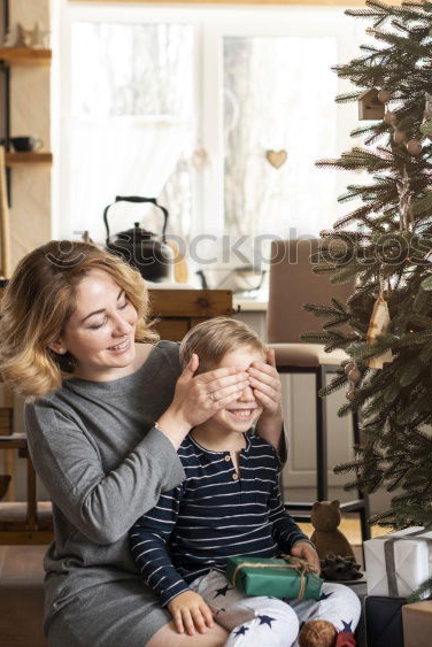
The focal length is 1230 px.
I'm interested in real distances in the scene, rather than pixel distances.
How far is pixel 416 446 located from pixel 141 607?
61 cm

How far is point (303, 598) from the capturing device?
2078 millimetres

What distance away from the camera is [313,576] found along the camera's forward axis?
207 centimetres

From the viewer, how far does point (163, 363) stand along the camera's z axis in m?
2.28

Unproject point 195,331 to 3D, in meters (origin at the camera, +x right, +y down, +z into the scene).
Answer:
(-0.04, 0.01, 2.19)

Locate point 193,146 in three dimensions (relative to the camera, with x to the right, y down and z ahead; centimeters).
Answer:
(-9, -75, 515)

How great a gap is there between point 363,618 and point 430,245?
67 cm

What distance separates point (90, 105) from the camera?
512 centimetres

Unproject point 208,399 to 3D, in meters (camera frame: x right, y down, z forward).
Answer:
(-0.01, 0.13, 2.06)

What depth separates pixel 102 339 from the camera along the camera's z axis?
7.07 ft

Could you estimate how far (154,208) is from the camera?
509 cm

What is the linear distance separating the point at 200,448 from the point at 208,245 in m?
3.04

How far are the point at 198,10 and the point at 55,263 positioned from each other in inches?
126

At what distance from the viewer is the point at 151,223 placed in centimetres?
510

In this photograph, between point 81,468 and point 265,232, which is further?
point 265,232

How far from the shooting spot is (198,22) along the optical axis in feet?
16.9

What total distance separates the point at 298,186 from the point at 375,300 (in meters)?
2.90

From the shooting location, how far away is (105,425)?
218cm

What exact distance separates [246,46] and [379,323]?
3247 mm

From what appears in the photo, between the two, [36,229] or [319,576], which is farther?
[36,229]
